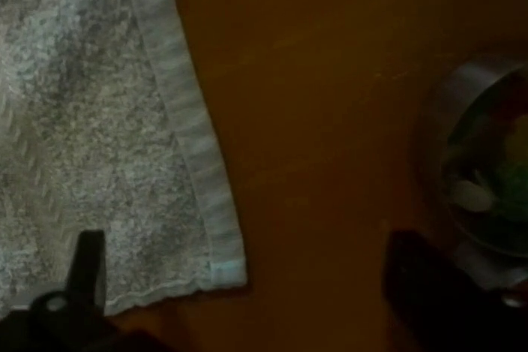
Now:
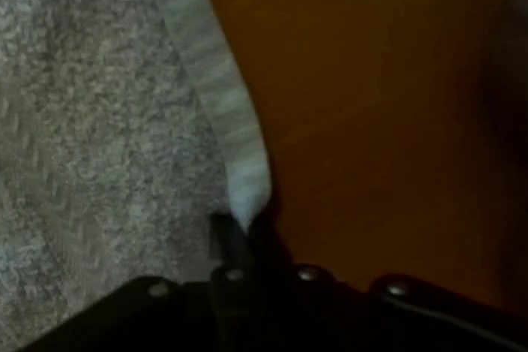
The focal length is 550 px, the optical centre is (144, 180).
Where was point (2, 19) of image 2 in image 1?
[24, 63]
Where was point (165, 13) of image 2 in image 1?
[156, 71]
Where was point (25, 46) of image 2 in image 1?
[40, 87]
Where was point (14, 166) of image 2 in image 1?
[19, 183]
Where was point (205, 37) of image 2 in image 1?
[187, 94]
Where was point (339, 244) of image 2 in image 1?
[287, 273]
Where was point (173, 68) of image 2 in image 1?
[158, 115]
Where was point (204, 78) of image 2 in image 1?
[182, 125]
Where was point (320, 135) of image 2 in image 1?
[276, 180]
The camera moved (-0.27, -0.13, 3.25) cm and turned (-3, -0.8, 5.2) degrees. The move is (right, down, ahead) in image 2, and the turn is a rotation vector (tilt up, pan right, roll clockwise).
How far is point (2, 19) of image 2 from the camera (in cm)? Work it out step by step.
In image 1: (24, 63)
Lens distortion: small
With the camera's turn undone = (24, 63) rotated by (3, 0.8, -5.2) degrees = (19, 44)
Shift in y = 44 - 19 = 25 px
Pixels from centre = 44 - 180 = -136 px
Depth = (focal length * move down - pixels from centre * move ahead) / shift = (550 * (-0.13) - (-136) * 3.25) / 25 = (-71.5 - (-442)) / 25 = 370.5 / 25 = 14.8 cm
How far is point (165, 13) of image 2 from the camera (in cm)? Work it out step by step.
In image 1: (156, 71)
Lens distortion: small
With the camera's turn undone = (156, 71) rotated by (3, 0.8, -5.2) degrees = (152, 40)
Shift in y = 40 - 13 = 27 px
Pixels from centre = 40 - 180 = -140 px
Depth = (focal length * move down - pixels from centre * move ahead) / shift = (550 * (-0.13) - (-140) * 3.25) / 27 = (-71.5 - (-455)) / 27 = 383.5 / 27 = 14.2 cm
